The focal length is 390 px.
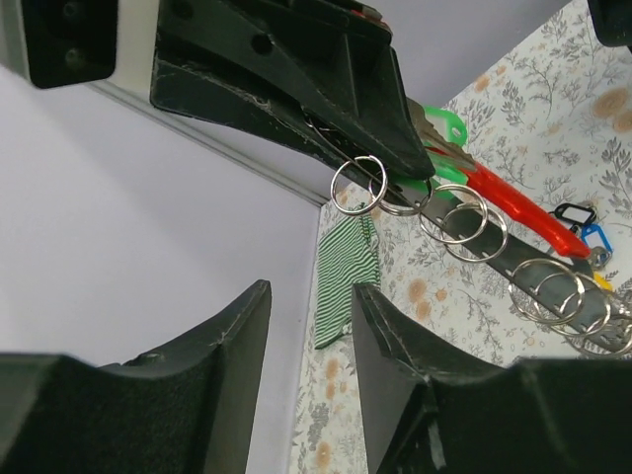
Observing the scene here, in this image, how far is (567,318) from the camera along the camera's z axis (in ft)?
0.416

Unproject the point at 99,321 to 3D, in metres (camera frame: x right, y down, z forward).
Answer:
(-0.387, 0.140, 0.671)

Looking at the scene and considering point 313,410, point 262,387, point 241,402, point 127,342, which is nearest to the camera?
point 241,402

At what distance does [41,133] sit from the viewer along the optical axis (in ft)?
2.450

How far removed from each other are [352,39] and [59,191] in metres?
0.750

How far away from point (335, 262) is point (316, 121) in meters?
0.711

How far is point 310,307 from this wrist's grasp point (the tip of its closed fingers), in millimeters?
768

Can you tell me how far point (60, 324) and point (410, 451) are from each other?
733 millimetres

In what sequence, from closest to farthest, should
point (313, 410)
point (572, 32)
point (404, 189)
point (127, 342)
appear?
point (404, 189), point (572, 32), point (127, 342), point (313, 410)

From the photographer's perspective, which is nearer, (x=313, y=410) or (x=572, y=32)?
(x=572, y=32)

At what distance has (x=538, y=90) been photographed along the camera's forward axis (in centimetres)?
57.0

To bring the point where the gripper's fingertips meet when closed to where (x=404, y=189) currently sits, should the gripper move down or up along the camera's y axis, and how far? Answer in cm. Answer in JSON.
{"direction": "up", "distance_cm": 3.8}

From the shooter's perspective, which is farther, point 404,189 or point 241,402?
point 404,189

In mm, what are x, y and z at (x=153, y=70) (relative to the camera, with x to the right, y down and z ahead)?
(-69, -71, 158)

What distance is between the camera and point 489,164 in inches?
23.47

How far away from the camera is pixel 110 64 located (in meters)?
0.170

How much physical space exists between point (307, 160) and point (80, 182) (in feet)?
1.696

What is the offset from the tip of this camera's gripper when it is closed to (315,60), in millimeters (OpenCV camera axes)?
(2, -100, 22)

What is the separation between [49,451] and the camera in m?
0.032

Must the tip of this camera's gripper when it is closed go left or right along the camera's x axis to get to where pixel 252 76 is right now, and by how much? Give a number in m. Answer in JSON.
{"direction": "left", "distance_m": 0.023}

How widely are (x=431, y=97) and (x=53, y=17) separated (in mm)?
778

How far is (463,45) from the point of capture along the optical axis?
71.3cm

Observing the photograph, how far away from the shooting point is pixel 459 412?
47 mm

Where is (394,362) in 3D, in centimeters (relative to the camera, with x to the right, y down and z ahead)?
(1.5, 2.3, 7.4)

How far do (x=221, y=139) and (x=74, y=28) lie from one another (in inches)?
33.63

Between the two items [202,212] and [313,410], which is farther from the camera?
[202,212]

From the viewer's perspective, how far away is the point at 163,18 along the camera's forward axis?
144mm
